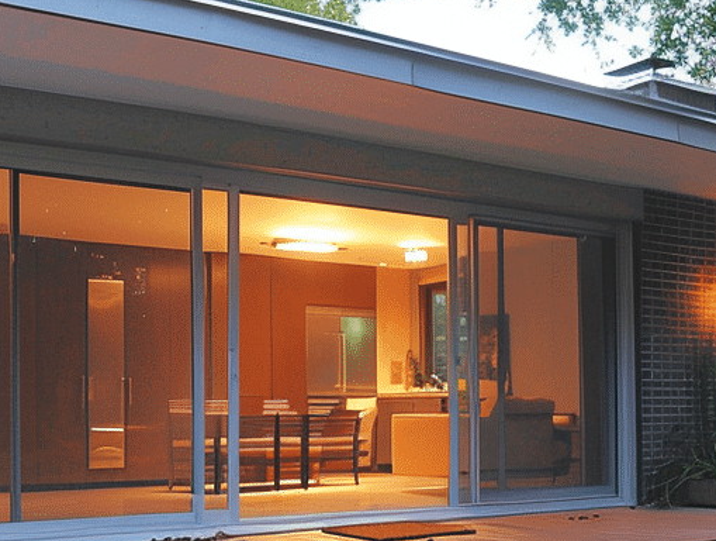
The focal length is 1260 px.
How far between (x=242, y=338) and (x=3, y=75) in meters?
8.19

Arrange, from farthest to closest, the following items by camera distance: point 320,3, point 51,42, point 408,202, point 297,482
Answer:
1. point 320,3
2. point 297,482
3. point 408,202
4. point 51,42

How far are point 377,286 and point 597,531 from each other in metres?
8.40

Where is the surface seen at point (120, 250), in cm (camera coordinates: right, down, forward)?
(-131, -11, 685)

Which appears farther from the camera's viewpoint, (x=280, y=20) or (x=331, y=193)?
(x=331, y=193)

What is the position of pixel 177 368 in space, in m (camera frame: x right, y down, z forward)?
(-1.03, 0.56, 7.08)

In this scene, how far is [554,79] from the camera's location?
7.02 meters

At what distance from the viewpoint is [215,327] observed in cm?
734

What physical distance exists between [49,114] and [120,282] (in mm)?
1024

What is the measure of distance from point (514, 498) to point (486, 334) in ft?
3.77

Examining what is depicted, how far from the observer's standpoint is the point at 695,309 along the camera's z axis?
31.8ft

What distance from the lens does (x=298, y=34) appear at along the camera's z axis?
5.89 m

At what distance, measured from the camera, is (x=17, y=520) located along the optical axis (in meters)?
6.33

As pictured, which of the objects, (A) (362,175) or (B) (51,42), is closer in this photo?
(B) (51,42)

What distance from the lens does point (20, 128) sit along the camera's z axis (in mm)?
6238

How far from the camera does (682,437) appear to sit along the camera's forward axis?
948cm

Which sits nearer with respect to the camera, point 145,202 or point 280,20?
point 280,20

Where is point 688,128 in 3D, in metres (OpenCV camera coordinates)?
(1.99, -0.85, 7.95)

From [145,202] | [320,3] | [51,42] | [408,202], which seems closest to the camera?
[51,42]

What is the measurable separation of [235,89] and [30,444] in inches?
83.4

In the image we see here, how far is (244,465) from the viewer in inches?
373

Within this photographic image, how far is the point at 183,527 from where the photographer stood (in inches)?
275

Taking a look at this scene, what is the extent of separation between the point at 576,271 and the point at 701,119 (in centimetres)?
161
